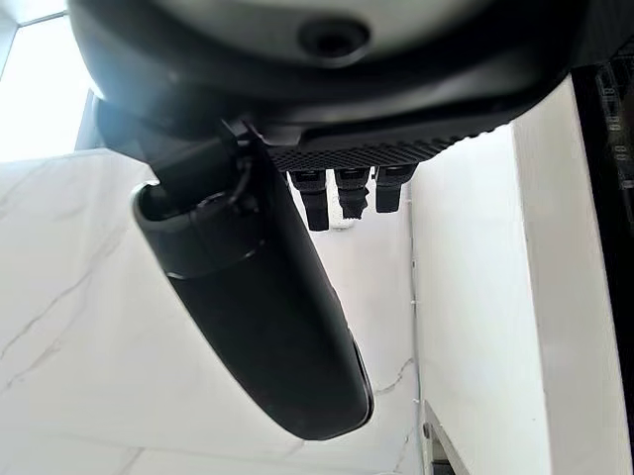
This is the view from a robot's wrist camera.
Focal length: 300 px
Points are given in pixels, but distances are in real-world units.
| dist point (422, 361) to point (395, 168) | 53.7 centimetres |
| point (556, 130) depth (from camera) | 17.6 centimetres |
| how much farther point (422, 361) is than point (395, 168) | 43.7 centimetres |
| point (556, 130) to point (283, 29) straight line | 20.5 centimetres |
